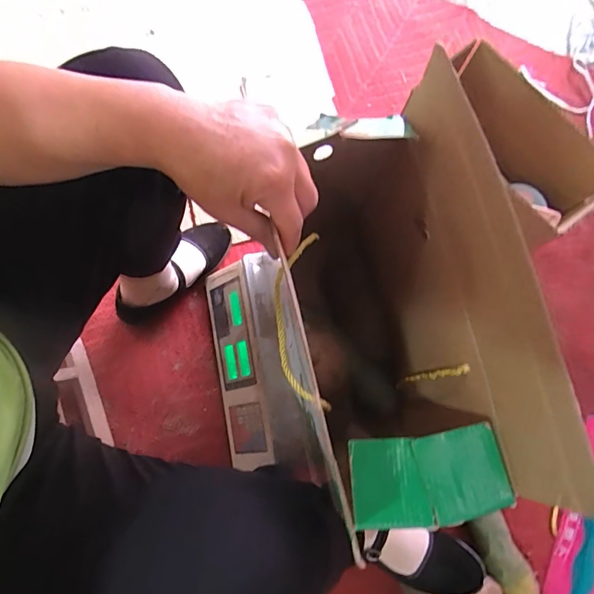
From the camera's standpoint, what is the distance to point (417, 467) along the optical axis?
345 millimetres

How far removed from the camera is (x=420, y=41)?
93.5 cm

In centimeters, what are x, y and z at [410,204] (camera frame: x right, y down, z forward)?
(11.7, -9.5, 48.0)

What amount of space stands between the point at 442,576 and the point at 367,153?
0.544 meters

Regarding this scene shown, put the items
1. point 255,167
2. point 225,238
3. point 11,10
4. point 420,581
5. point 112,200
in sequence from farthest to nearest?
point 11,10, point 225,238, point 420,581, point 112,200, point 255,167

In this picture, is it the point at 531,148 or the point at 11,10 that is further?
the point at 11,10

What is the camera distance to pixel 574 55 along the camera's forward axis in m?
0.967

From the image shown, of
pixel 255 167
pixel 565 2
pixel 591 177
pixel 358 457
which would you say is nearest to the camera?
pixel 255 167

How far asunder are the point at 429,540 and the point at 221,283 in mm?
494

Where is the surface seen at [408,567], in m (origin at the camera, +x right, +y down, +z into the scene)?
(0.150, 0.370, 0.542)

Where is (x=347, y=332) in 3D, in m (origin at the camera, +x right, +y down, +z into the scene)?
(0.069, 0.056, 0.612)

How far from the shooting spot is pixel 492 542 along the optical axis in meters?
0.623

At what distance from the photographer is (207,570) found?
0.900 ft

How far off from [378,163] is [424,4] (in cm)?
71.9

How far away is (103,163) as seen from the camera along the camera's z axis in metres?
0.288

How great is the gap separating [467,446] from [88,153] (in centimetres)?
36.3

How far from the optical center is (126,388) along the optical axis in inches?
26.83

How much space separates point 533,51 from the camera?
985 millimetres

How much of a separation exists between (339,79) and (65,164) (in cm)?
76.8

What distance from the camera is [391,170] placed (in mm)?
461

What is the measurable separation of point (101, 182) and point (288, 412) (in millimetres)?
383

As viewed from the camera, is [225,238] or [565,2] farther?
[565,2]

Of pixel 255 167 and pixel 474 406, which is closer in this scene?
pixel 255 167
